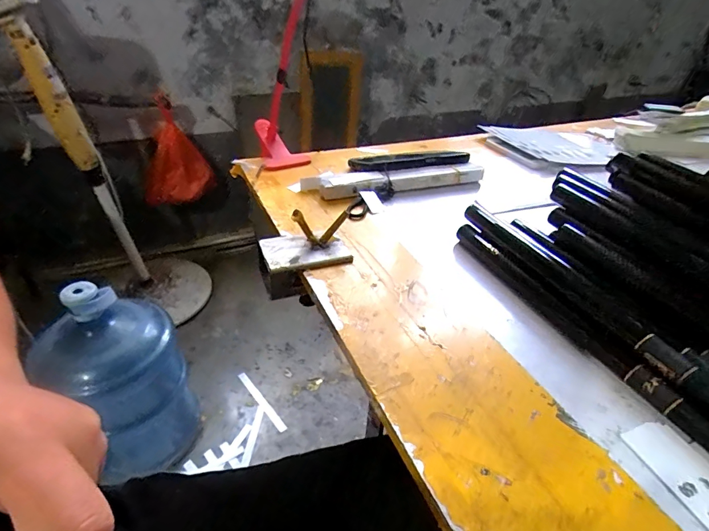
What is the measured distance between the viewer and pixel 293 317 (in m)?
1.29

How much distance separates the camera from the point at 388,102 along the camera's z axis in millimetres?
1643

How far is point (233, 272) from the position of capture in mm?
1429

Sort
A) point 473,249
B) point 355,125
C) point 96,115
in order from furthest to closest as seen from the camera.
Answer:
point 355,125
point 96,115
point 473,249

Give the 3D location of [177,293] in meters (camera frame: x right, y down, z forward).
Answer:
(-0.593, 0.093, 1.303)

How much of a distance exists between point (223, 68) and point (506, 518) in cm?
146.6

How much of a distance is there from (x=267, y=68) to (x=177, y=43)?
28.4 centimetres

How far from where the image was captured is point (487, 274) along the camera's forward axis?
1.236 ft

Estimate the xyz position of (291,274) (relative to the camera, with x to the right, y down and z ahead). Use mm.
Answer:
(-62, 9, 384)

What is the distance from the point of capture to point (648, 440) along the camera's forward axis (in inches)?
9.47

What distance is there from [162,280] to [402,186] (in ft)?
3.64

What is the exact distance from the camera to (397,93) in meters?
1.64

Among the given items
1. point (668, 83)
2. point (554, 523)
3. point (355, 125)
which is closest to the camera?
point (554, 523)

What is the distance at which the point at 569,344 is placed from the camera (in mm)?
305

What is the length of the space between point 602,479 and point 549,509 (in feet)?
0.14

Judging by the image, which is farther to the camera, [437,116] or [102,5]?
[437,116]

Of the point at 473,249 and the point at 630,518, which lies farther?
the point at 473,249

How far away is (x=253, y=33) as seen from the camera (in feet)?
4.24

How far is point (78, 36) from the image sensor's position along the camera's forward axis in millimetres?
1115

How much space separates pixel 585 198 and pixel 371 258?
228 mm

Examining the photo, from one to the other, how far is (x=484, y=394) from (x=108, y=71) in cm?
140.2

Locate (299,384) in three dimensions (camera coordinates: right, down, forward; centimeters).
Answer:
(-15.5, 33.8, 109.9)

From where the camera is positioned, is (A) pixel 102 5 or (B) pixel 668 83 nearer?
(A) pixel 102 5
